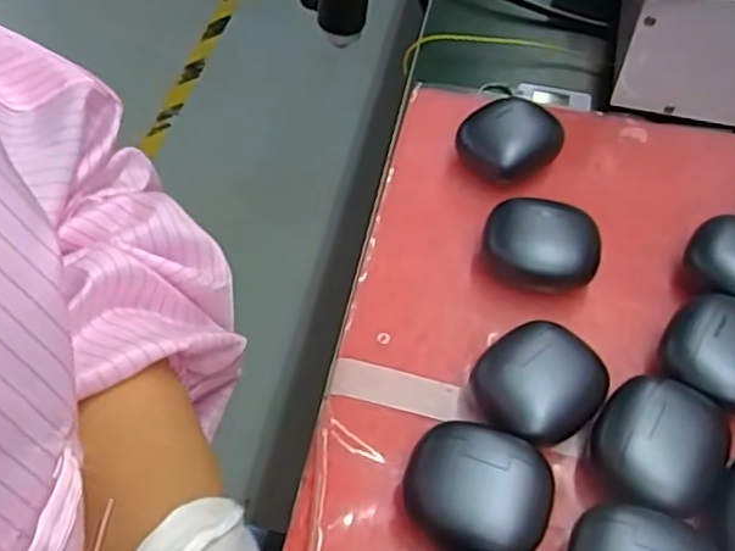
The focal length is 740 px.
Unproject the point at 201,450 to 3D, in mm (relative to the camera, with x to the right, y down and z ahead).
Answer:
(-52, 55, 231)

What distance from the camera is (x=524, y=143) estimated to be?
0.411m

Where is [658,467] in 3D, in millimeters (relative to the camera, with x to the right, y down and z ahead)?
(115, 76, 294)

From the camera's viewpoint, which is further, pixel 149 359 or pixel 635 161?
pixel 635 161

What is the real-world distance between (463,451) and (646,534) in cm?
7.2

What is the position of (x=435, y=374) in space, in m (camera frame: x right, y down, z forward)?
(0.032, 0.046, 0.345)

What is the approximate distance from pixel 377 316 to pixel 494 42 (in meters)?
0.247

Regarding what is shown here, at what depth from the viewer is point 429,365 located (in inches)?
13.71

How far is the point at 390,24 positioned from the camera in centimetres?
169.8

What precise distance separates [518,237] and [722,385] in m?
0.112

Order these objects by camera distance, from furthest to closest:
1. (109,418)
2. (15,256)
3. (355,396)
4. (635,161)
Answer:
(635,161) → (355,396) → (109,418) → (15,256)

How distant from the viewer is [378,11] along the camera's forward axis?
5.583 ft

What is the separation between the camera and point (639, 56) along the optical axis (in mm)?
435

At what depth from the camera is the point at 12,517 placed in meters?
0.164

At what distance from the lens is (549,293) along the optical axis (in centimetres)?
36.9

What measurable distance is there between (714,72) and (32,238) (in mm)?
396

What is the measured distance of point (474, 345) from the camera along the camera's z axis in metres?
0.355

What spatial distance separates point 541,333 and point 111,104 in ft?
0.666

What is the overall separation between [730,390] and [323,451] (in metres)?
0.176

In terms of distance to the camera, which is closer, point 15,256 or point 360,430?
point 15,256

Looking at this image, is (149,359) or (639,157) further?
(639,157)

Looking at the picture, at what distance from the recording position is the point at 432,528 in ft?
0.940

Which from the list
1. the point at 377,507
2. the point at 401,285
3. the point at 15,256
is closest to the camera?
the point at 15,256
